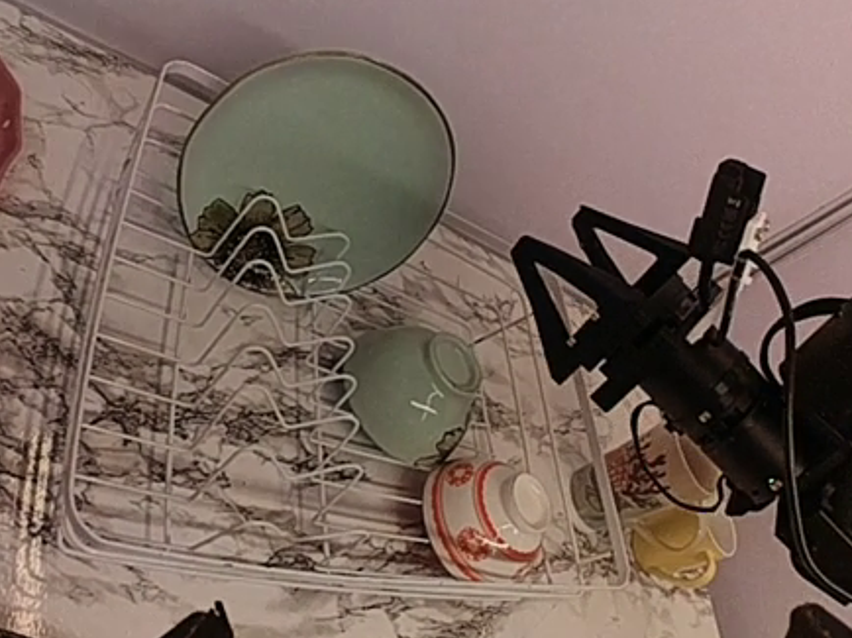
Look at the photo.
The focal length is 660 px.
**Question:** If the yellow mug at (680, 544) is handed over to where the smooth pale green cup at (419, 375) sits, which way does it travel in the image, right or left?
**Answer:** Left

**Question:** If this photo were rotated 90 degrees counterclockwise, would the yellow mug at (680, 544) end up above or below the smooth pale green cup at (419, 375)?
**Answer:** Above

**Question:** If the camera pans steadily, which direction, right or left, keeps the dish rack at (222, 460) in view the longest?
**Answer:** Left

